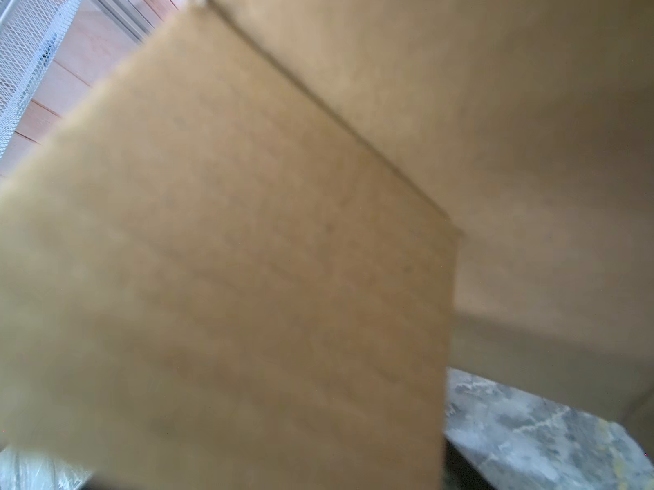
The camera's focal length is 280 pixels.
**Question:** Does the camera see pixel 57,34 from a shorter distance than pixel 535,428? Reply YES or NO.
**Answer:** NO

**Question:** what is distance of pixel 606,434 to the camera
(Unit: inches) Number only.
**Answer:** 5.0

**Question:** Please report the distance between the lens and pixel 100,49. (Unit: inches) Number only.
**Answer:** 17.1

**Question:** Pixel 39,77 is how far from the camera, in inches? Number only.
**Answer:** 11.9

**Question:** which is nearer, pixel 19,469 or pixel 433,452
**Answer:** pixel 433,452

